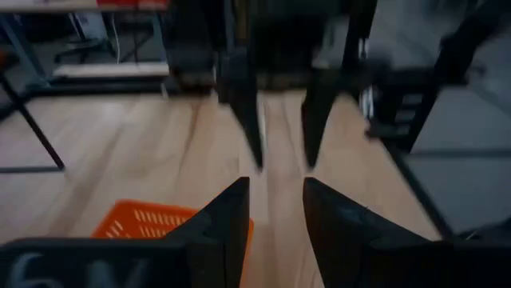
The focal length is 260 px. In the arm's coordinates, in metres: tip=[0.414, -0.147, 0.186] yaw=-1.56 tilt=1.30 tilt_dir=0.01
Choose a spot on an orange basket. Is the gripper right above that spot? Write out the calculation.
Orange basket: pixel (137, 219)
Where the gripper would land: below the image
Error right in the image ≈ -0.143 m
Error up in the image ≈ 0.106 m
Image right, in the arm's axes = (cos(yaw), sin(yaw)) = (cos(-1.56), sin(-1.56)) = (0.011, -1.000)
Image up, in the arm's axes = (-sin(yaw), cos(yaw)) = (1.000, 0.011)
Move = error right × image right + error up × image up = -0.143 × (0.011, -1.000) + 0.106 × (1.000, 0.011) = (0.104, 0.144) m
Goal = tip + move = (0.414, -0.147) + (0.104, 0.144) = (0.518, -0.003) m
Length of the move = √(0.104² + 0.144²) = 0.178 m
Lined up (within 0.02 m)? 0.178 ≥ 0.02, so no
